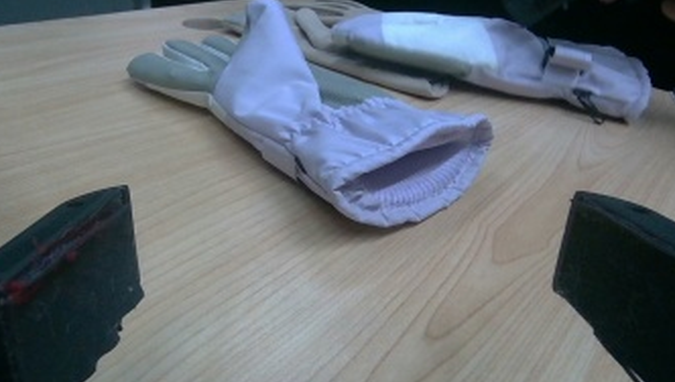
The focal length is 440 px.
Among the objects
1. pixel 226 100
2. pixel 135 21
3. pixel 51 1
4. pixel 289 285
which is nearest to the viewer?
pixel 289 285

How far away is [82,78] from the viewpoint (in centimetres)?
31.9

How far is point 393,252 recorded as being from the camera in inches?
7.88

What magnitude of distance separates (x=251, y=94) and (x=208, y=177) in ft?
0.19

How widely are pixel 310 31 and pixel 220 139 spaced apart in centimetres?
20.4

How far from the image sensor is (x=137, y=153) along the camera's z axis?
9.49 inches

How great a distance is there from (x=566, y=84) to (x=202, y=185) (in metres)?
0.30

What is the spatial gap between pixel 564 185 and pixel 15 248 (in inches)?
10.85

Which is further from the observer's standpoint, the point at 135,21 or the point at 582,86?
the point at 135,21

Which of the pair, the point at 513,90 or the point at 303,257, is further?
the point at 513,90

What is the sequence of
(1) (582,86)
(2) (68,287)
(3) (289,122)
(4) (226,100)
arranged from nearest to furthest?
(2) (68,287)
(3) (289,122)
(4) (226,100)
(1) (582,86)

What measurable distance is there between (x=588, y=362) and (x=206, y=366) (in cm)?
13.5

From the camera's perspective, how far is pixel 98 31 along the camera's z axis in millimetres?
419

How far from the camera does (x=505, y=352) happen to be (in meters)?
0.16

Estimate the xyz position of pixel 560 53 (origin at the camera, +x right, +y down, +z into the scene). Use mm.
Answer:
(172, -106, 354)

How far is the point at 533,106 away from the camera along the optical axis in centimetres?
37.4

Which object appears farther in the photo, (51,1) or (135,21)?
(51,1)

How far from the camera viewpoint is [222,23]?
48.3cm

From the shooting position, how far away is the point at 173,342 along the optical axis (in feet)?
0.48

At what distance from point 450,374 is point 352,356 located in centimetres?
3.3

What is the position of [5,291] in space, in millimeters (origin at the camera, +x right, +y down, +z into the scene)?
(-41, 13, 52)

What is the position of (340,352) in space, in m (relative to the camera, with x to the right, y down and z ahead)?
(0.001, 0.056, 0.152)

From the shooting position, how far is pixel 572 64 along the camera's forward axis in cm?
35.3
